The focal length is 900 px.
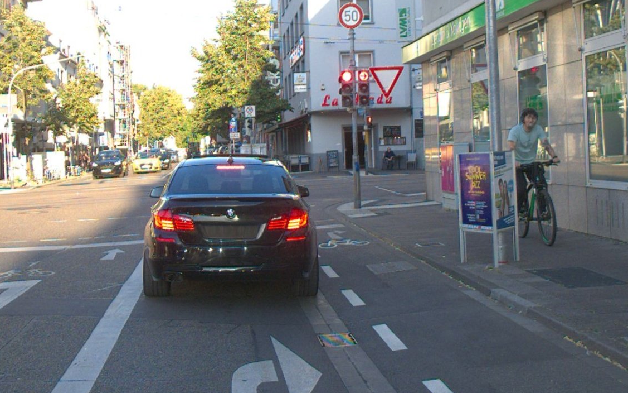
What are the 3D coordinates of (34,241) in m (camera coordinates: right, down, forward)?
(-4.90, 0.76, 15.59)

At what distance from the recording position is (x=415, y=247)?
41.7 ft

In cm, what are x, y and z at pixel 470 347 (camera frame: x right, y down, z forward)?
(119, 110, 705)

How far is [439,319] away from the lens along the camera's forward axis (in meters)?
8.09

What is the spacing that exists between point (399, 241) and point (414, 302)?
4.82 meters

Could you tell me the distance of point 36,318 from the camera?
8.37 meters

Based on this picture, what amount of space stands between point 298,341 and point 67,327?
2123 millimetres

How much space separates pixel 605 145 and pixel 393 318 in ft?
18.9

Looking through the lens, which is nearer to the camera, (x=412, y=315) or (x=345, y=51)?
(x=412, y=315)

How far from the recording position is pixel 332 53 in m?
50.2

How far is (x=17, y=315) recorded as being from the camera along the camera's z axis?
337 inches

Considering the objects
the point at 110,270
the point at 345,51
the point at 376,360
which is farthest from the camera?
the point at 345,51

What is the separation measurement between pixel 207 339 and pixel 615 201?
695 cm

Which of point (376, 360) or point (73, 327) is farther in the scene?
point (73, 327)

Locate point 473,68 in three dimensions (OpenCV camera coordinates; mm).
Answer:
(3750, -2870, 21313)

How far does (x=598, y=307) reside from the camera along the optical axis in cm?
768

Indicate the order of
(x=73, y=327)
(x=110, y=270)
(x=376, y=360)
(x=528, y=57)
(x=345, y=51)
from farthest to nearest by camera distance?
(x=345, y=51)
(x=528, y=57)
(x=110, y=270)
(x=73, y=327)
(x=376, y=360)

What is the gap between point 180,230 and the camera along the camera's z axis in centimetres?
884

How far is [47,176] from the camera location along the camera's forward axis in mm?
52195

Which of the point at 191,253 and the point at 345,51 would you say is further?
the point at 345,51

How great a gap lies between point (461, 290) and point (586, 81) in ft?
16.5

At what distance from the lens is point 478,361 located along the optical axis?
21.4 feet

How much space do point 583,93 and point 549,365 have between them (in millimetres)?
7622
